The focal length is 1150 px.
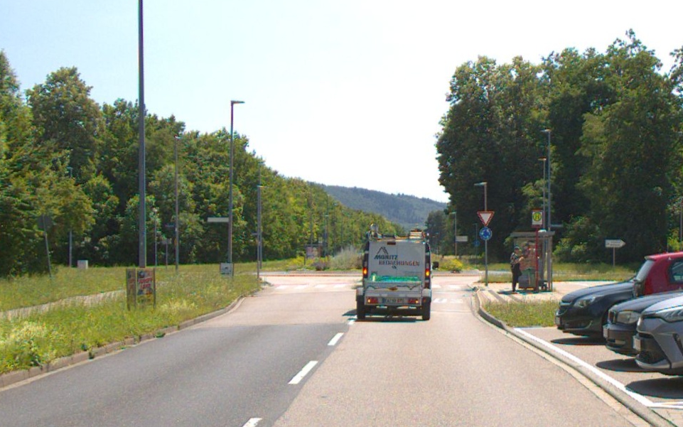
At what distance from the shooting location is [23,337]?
17.0m

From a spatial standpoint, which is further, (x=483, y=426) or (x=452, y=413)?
(x=452, y=413)

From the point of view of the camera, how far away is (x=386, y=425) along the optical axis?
10.6 m

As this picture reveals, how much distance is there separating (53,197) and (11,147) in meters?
7.63

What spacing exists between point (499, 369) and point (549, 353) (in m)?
2.49

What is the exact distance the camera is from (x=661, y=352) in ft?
41.3

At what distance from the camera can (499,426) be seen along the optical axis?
1050cm

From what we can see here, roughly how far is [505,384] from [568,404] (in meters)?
1.98

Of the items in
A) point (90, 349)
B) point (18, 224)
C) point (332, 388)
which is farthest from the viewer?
point (18, 224)

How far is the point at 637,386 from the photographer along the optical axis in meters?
13.1

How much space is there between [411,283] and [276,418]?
58.2 feet

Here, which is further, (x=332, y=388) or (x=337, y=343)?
(x=337, y=343)

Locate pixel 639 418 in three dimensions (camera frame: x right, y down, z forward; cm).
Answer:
(291, 191, 1099)

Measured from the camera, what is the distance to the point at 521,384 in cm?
1384

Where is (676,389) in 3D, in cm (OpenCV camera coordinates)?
(376, 188, 1258)

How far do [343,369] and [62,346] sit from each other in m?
4.80

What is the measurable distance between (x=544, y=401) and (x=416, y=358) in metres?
5.39

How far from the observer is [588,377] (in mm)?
14427

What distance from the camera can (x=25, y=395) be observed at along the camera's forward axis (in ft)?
46.6

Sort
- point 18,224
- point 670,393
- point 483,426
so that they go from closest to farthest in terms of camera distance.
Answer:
1. point 483,426
2. point 670,393
3. point 18,224

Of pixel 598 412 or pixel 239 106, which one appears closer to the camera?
pixel 598 412

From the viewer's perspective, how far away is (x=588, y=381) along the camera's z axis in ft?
46.2

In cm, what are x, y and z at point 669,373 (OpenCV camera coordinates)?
(361, 168, 1235)
